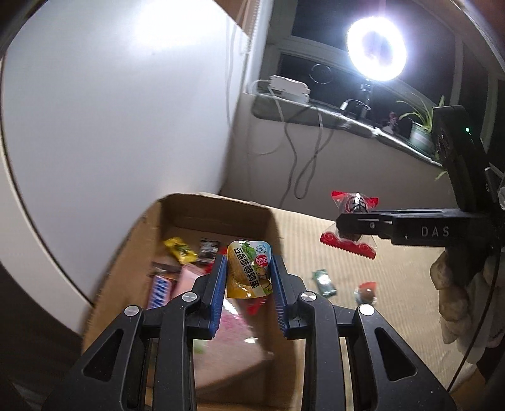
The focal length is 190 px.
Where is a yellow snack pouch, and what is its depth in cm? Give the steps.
Pixel: (249, 273)
Endpoints: (248, 240), (249, 299)
Span in the image = √((249 - 248)² + (299 - 240)²) = 59 px
Physical span ≈ 3.8 cm
Depth = focal length × physical span / span in the image = 190 × 3.8 / 59 = 12.2 cm
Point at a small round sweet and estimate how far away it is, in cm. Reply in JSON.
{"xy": [366, 291], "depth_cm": 23.4}
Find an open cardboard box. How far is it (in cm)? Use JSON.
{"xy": [218, 205], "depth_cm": 28.1}
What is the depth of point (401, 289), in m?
0.250
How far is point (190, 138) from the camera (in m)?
0.320
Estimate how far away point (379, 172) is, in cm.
58.3
